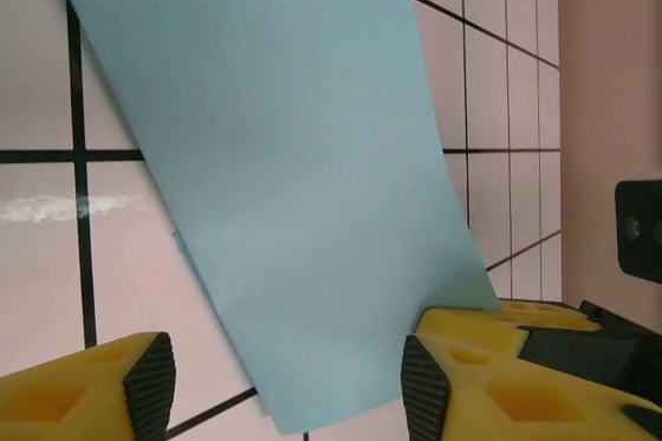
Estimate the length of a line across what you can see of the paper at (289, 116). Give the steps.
Actual span ~ 10.7 cm
Opposite edges: (155, 179), (421, 56)
Span in pixels = sqrt((421 - 155)**2 + (179 - 56)**2) = 293 px
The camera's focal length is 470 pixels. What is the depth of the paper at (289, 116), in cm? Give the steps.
Distance from the camera = focal length * actual span / span in pixels = 470 * 10.7 / 293 = 17.2 cm
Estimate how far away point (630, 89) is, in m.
0.55
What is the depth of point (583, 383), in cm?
6.9
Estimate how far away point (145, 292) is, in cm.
16.1
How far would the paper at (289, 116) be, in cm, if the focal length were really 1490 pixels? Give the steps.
Distance from the camera = focal length * actual span / span in pixels = 1490 * 10.7 / 293 = 54.4 cm
